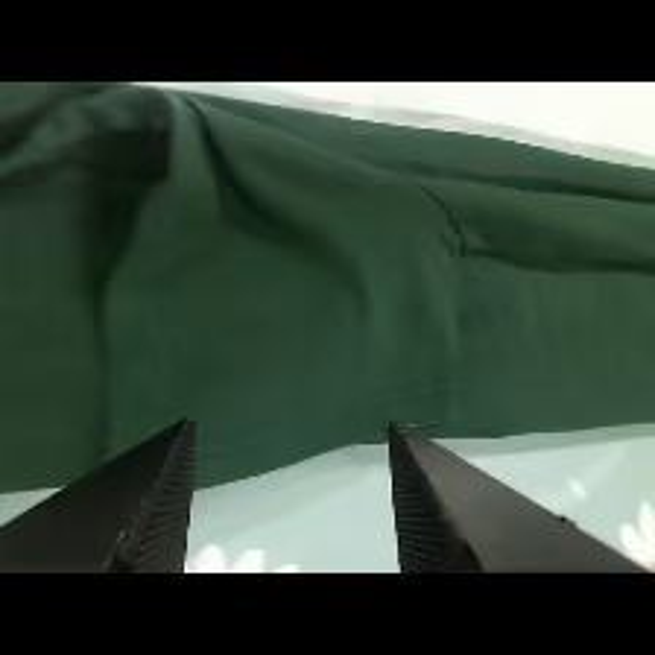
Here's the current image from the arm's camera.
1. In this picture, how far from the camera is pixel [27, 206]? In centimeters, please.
~29.1 cm
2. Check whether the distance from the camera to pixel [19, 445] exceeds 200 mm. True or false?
true
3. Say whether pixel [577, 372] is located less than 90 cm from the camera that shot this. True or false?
true
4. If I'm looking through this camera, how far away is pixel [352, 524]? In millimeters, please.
~351 mm
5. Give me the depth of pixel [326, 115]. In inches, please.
~13.7 in
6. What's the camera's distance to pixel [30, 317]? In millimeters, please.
~290 mm
